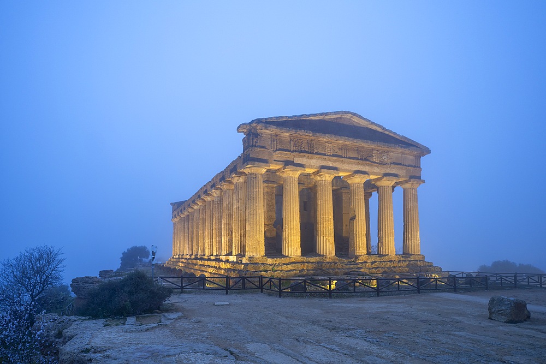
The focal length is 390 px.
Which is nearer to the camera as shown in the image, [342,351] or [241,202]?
[342,351]

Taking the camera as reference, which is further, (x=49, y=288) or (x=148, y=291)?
(x=49, y=288)

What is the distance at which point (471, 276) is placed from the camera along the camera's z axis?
20156 millimetres

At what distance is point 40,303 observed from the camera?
61.8 feet

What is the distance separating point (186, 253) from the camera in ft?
144

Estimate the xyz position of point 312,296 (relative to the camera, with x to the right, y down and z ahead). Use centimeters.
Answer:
(172, 503, 1702)

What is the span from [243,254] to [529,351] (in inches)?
695

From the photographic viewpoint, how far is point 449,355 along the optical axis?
24.5 feet

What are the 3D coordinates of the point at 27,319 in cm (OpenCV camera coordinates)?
(-901, 505, 1416)

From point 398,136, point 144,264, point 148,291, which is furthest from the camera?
point 144,264

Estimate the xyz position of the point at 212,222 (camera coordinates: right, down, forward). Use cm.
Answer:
(-519, 352, 3316)

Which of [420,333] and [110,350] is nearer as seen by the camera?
[110,350]

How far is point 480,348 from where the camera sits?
311 inches

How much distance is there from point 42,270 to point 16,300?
17.4ft

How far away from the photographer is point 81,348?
7.78 metres

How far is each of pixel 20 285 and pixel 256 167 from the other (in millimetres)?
13997

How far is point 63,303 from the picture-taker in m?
20.8

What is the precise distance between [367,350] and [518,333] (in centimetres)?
444

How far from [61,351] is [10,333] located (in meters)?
5.07

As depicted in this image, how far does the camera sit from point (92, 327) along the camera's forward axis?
9898 millimetres

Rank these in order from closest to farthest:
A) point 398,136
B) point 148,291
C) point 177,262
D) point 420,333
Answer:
point 420,333 → point 148,291 → point 398,136 → point 177,262

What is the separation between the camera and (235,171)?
24.2 m

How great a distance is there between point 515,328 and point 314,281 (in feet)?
30.5
